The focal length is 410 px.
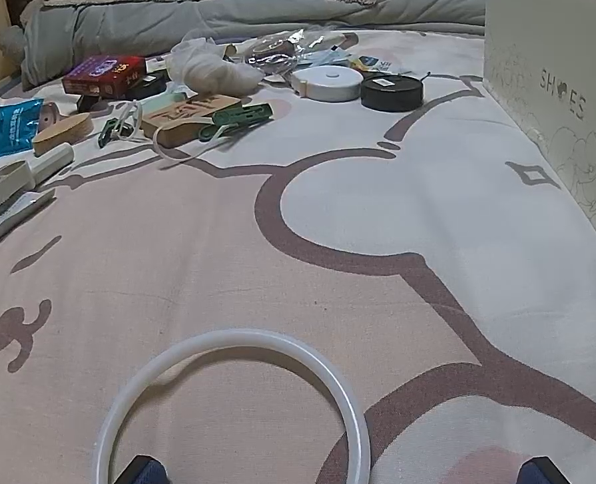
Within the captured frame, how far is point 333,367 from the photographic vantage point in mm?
116

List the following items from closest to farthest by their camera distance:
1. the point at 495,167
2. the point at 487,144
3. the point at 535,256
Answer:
the point at 535,256 < the point at 495,167 < the point at 487,144

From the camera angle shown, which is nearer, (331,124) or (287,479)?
(287,479)

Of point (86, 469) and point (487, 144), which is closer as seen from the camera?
point (86, 469)

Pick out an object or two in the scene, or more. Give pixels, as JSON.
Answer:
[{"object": "white ring", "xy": [232, 473]}]

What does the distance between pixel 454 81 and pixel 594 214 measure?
221 millimetres

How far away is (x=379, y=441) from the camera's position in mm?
96

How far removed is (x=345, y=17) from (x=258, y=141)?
1.884 feet

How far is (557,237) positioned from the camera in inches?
6.24

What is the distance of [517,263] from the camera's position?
0.147 metres

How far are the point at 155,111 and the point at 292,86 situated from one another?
11.7 cm

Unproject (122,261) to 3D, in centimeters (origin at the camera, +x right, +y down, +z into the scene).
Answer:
(-7.8, 0.5, 17.3)

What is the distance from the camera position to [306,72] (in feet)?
1.106

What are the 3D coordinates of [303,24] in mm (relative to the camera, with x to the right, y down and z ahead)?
(-1, -415, 698)

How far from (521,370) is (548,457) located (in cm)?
3.0

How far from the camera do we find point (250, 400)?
0.111 m

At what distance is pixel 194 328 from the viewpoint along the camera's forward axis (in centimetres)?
13.6

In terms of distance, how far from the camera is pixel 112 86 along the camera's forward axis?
0.395 meters
